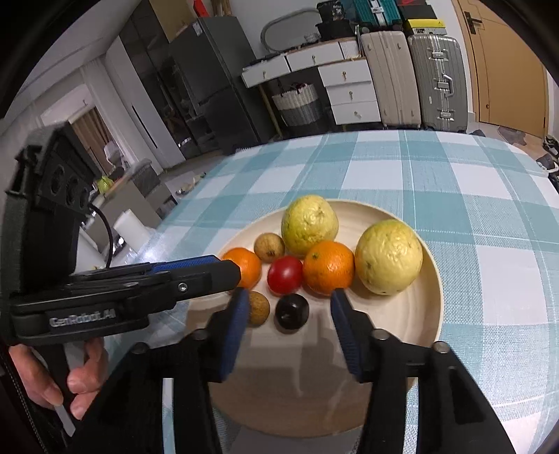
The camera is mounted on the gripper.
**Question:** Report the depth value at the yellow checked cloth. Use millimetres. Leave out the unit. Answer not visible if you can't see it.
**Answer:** not visible

**Question:** From the viewpoint of this shot, is the red tomato located at 285,274 under 80 mm away? Yes or no? Answer not visible if you can't see it.
**Answer:** No.

**Question:** I'm trying to figure out if the dark plum or the spot at 161,89 is closer to the camera. Which? Answer not visible if you can't see it.
**Answer:** dark plum

**Question:** At which pixel can you see the cream plate, and how far away, in millimetres? Answer not visible if you can't see it.
**Answer:** 412,314, 128 mm

